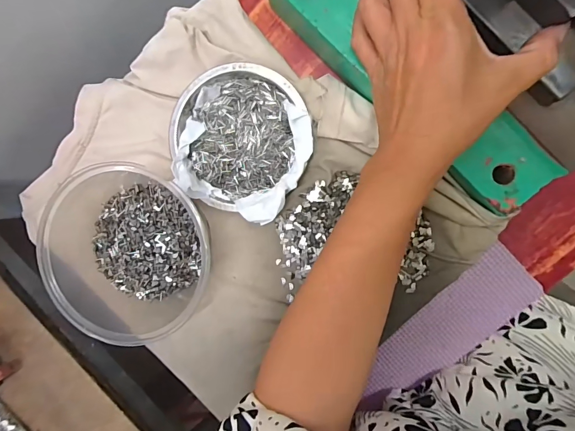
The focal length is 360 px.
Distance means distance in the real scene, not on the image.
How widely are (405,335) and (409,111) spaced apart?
208mm

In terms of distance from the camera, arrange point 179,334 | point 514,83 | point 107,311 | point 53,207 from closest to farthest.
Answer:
point 514,83, point 53,207, point 107,311, point 179,334

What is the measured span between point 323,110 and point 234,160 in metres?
0.09

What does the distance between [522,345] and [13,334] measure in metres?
0.48

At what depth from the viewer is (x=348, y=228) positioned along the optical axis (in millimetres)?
240

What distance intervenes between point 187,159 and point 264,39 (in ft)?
0.42

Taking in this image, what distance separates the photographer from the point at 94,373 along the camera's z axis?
0.33m

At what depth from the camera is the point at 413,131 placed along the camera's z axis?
0.719ft

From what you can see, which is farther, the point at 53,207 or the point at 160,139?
the point at 160,139

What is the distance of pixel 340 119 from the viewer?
30.2 centimetres

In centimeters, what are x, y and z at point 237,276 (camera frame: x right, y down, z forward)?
(-4.8, 5.8, 33.9)

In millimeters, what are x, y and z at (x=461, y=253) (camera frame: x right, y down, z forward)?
(146, 32, 317)

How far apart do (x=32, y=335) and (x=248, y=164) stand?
0.873ft

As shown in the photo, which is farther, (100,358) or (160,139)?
(100,358)

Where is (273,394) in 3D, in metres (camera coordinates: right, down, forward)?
(-0.010, 0.119, 0.238)

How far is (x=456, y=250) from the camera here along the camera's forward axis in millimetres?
317

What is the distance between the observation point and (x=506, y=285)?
12.79 inches

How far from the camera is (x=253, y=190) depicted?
33.0 cm

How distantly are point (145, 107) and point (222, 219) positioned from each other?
130 mm

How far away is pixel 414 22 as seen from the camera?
21.2 centimetres

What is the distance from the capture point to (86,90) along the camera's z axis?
1.070ft

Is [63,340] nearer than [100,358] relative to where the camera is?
Yes

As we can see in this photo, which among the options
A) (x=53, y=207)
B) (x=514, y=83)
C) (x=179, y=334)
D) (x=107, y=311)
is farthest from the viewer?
(x=179, y=334)
